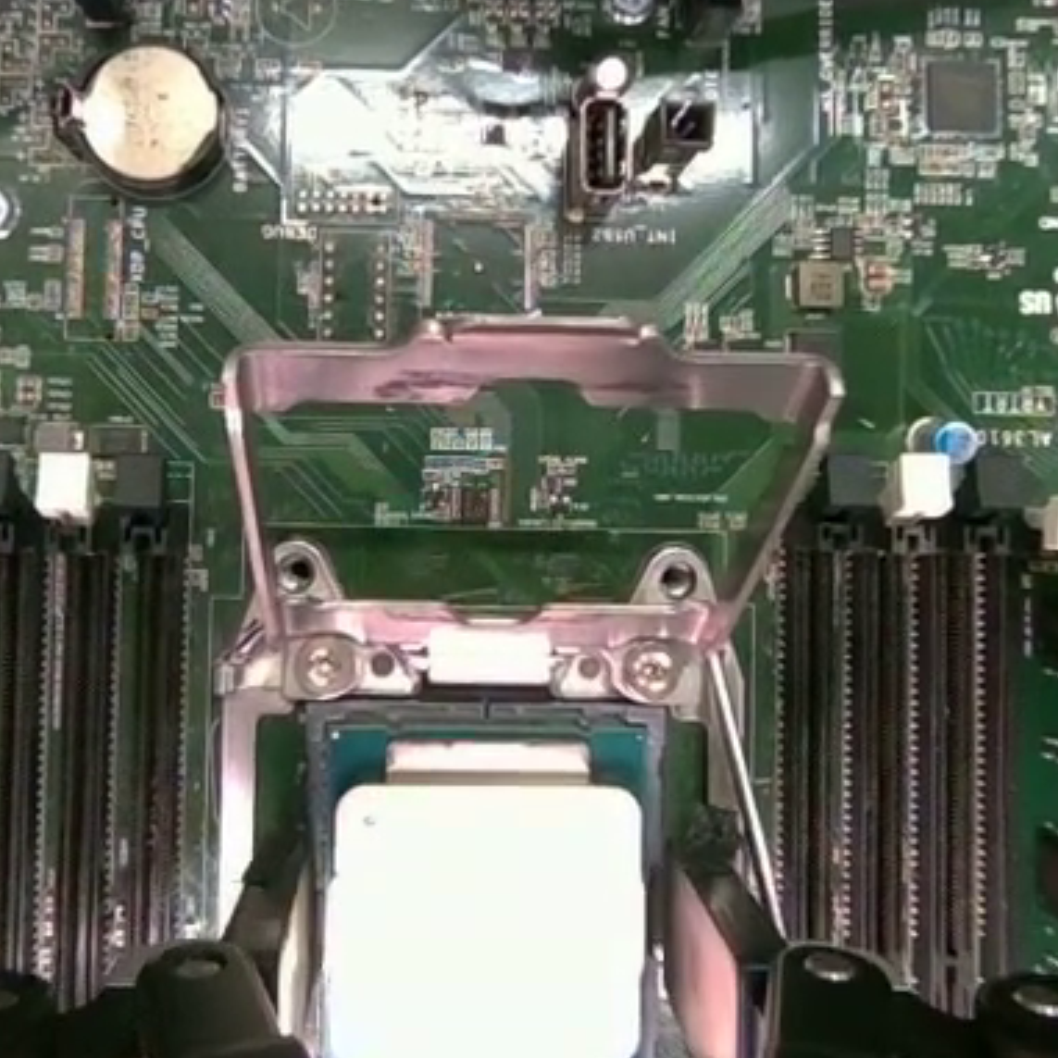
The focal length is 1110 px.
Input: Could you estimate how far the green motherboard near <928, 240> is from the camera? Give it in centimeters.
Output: 16.8 centimeters
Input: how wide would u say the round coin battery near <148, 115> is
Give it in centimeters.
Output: 2.2 centimeters
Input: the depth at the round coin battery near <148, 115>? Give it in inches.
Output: 6.3 inches
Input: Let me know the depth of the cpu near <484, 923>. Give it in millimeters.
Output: 148 millimeters
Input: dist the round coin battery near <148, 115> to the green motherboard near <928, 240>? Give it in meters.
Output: 0.119 meters
